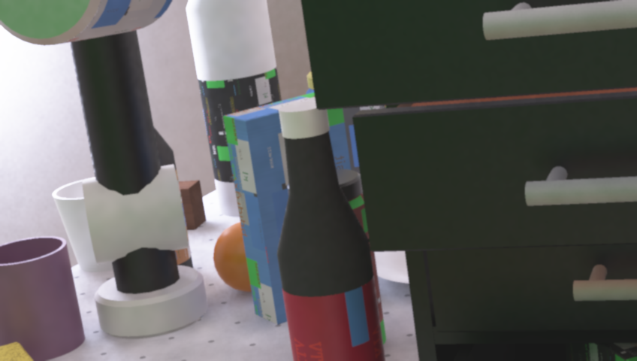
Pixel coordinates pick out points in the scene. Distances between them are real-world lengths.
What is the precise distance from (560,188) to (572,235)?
1.91 inches

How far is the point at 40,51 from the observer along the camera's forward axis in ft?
6.029

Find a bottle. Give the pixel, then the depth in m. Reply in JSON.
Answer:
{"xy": [324, 251], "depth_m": 0.813}

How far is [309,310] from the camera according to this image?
82.4 centimetres

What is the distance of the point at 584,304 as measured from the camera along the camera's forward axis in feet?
2.440

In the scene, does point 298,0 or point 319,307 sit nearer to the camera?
point 319,307

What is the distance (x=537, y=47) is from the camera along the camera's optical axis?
558 millimetres

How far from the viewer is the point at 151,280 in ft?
3.700

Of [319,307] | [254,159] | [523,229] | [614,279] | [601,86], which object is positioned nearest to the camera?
[601,86]

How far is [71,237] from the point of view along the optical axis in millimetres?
1323

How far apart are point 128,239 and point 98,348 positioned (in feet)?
0.317

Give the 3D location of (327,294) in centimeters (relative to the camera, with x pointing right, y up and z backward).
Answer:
(0.6, -7.1, -81.8)

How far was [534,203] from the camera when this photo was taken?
59.4cm

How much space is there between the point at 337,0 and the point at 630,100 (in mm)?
143

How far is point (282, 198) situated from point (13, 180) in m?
0.801

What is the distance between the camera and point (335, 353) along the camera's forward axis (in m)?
0.828

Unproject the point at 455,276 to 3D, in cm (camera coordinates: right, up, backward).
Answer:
(8.0, -5.6, -76.4)

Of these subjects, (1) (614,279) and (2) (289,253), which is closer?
(1) (614,279)
